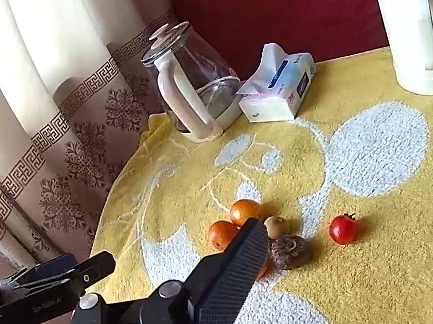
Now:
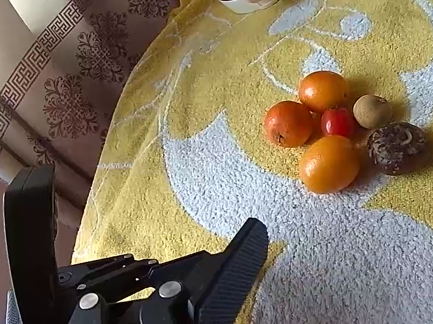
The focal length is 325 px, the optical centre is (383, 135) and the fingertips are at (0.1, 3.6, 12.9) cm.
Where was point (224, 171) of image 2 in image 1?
[185, 267]
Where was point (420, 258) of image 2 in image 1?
[303, 323]
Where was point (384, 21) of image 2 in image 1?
[291, 157]
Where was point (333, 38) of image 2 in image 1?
[256, 171]
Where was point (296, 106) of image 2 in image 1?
[228, 224]
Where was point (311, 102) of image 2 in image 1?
[238, 221]
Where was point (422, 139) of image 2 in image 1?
[302, 246]
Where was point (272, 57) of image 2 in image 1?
[216, 184]
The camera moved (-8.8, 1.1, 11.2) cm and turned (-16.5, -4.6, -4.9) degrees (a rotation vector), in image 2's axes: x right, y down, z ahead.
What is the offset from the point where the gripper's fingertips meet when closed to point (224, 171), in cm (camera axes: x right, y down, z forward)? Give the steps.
Match in image 1: (185, 267)
Lens distortion: too large to triangulate
Estimated depth ~ 27.2 cm
Right of the camera ~ -14.6 cm
Down from the camera ~ 3.4 cm
From the fingertips = (right, down, depth) - fingertips = (-14.6, 3.4, 27.2) - (0.1, 3.6, 12.9) = (-14.7, -0.2, 14.3) cm
Would closing now pinch that exact spot? no
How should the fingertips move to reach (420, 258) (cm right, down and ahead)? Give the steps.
Match in image 1: (303, 323)
Lens distortion: too large to triangulate
Estimated depth ~ 19.7 cm
Right of the camera ~ 2.3 cm
Down from the camera ~ 7.9 cm
From the fingertips = (right, down, depth) - fingertips = (2.3, 7.9, 19.7) - (0.1, 3.6, 12.9) = (2.2, 4.3, 6.8) cm
Would closing now pinch that exact spot? no
